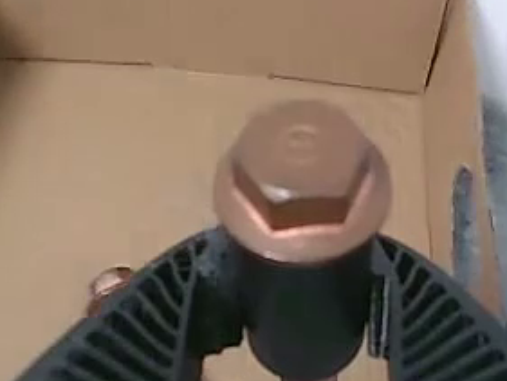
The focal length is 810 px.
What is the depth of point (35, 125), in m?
0.33
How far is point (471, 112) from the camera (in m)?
0.28
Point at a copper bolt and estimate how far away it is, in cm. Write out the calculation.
Pixel: (302, 179)
Edge pixels: (239, 241), (362, 132)
Size in the image = √((362 - 239)² + (241 - 132)²) = 164 px
Real size ≈ 2.1 cm
Depth = focal length · real size / size in the image = 810 · 2.1 / 164 = 10.4 cm
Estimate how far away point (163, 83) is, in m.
0.35
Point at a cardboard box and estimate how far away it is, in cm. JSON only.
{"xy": [26, 138], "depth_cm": 32.5}
